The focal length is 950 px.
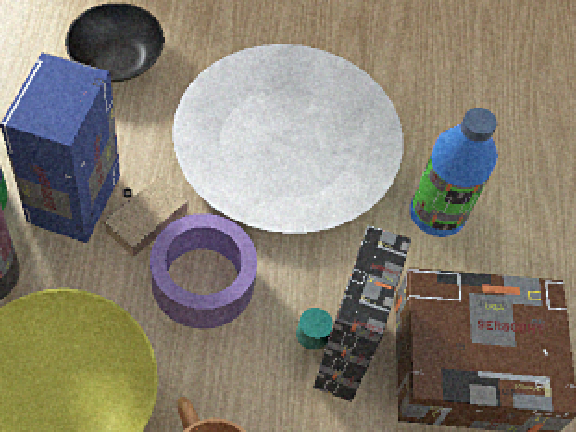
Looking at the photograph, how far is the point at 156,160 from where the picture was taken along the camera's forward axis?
105.5cm

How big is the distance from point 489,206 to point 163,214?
35.1 cm

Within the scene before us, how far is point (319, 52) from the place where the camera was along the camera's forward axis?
1127mm

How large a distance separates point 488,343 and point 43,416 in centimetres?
42.1

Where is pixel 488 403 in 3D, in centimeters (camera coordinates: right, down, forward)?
(17.5, 16.6, 88.1)

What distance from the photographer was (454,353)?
2.961ft

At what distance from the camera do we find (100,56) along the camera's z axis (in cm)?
111.6

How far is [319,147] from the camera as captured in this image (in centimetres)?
107.9

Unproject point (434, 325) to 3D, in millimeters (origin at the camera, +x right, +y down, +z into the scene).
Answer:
(134, 101, 914)

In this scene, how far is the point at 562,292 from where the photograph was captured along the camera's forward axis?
0.946 metres

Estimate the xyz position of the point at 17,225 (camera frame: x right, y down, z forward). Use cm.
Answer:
(-28.9, 1.0, 99.6)

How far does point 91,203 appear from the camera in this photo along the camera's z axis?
37.85 inches

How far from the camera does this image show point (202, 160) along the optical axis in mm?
1046

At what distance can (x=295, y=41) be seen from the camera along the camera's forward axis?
115.9 centimetres
